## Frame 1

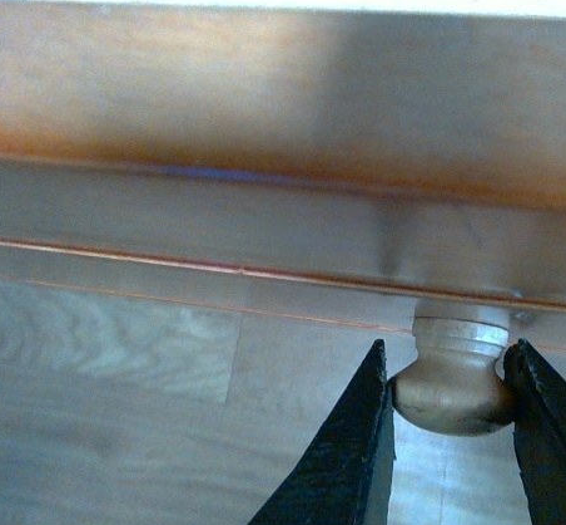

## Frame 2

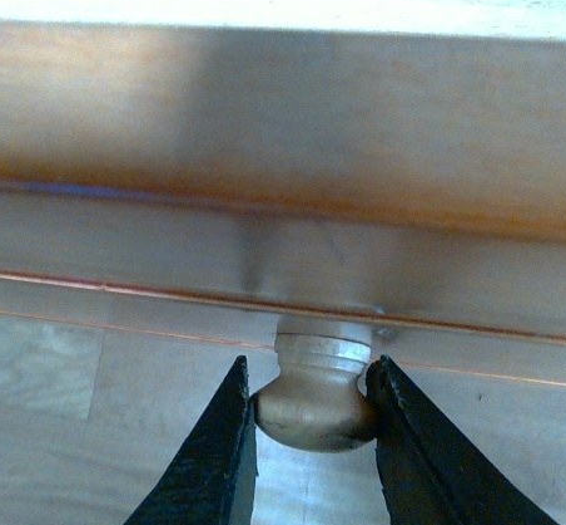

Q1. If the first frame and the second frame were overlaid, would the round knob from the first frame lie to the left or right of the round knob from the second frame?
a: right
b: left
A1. a

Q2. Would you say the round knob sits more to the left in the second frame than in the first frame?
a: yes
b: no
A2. a

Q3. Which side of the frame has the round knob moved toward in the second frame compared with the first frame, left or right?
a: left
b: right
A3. a

